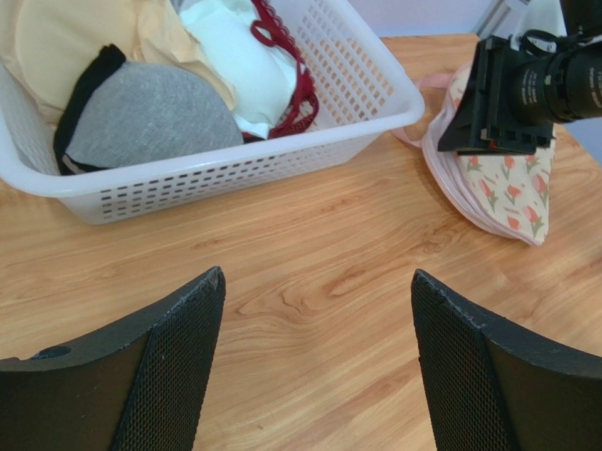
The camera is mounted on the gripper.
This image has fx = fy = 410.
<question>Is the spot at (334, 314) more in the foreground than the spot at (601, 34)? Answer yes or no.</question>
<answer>No.</answer>
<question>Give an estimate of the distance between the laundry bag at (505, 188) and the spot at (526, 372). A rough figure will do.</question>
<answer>45 cm.</answer>
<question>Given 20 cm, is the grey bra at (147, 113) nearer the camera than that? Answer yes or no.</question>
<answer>No.</answer>
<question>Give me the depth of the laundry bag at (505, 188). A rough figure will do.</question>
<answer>47 cm.</answer>
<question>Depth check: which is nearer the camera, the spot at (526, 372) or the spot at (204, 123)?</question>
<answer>The spot at (526, 372).</answer>
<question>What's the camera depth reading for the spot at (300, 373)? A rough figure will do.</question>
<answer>32 cm.</answer>
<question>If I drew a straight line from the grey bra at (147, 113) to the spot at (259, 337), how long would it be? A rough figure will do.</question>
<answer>20 cm.</answer>
